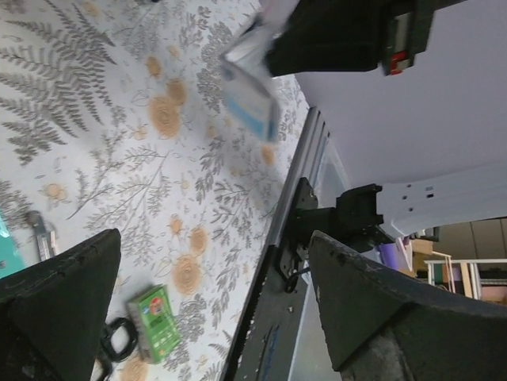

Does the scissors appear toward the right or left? Left
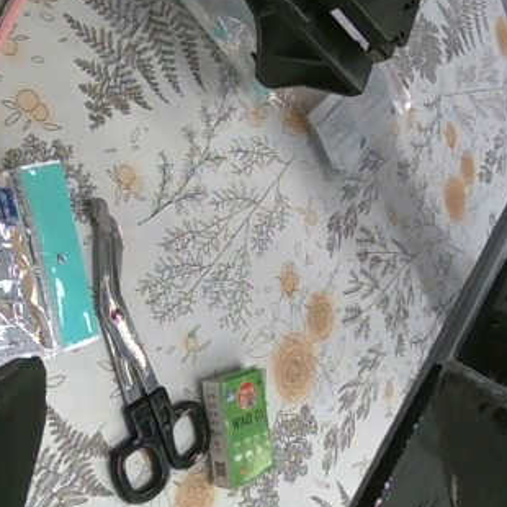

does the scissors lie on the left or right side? Left
